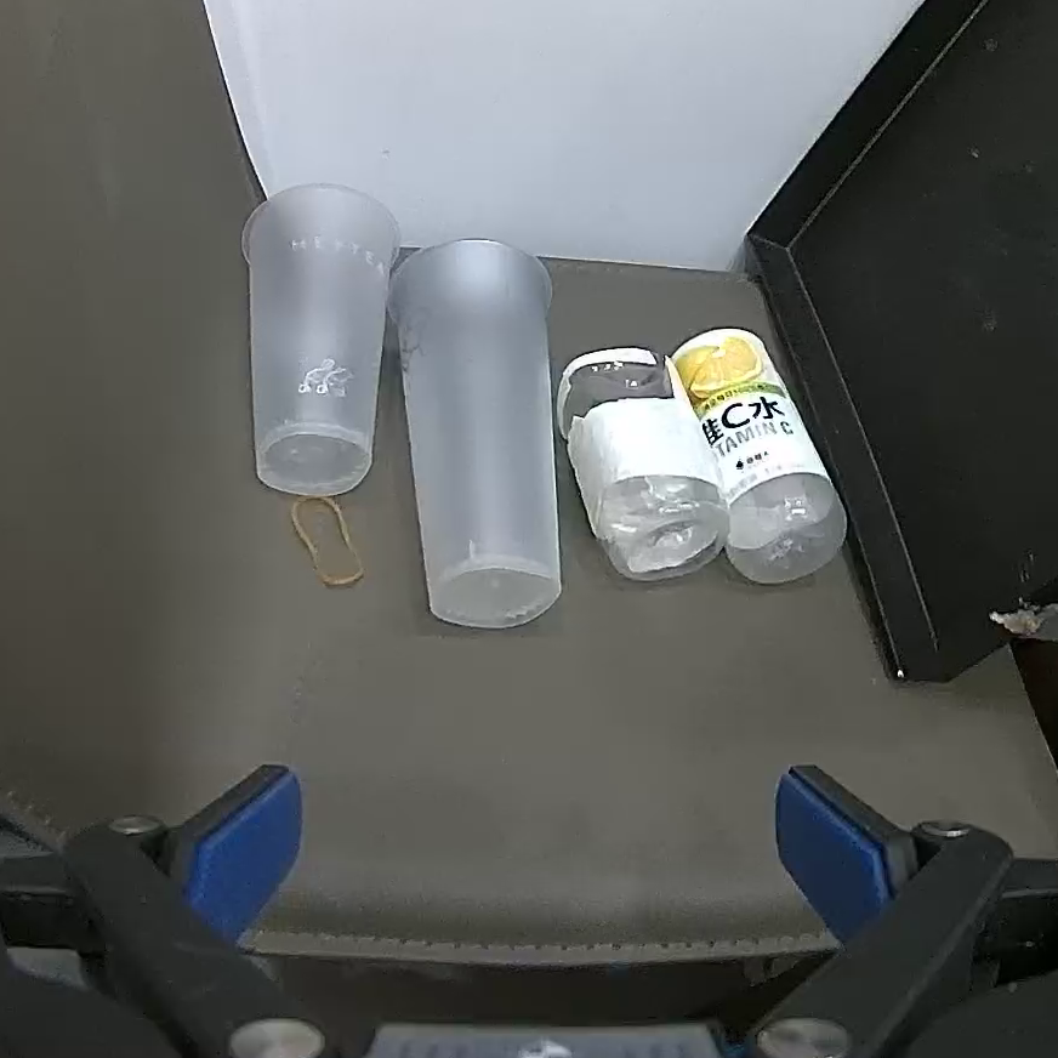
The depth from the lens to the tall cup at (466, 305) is 41 cm.
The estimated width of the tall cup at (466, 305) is 6 cm.
